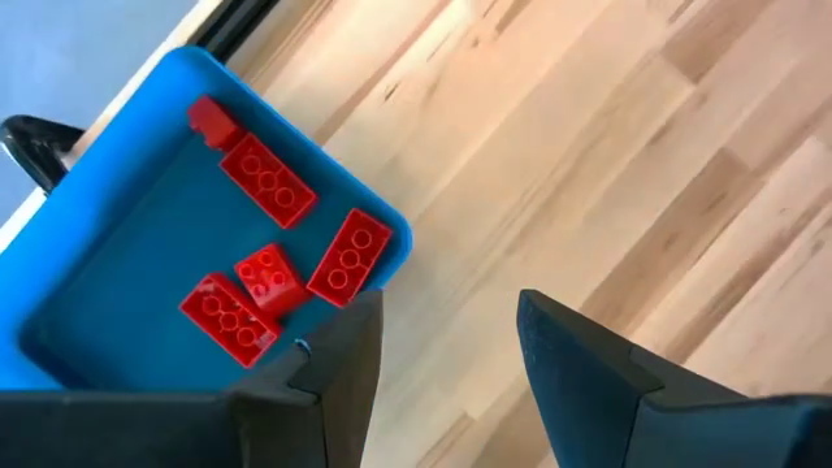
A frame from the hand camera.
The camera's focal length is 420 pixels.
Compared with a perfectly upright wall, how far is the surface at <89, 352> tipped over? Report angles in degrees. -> 90
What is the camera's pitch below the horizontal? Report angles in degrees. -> 89
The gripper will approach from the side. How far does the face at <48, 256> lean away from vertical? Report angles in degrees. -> 1
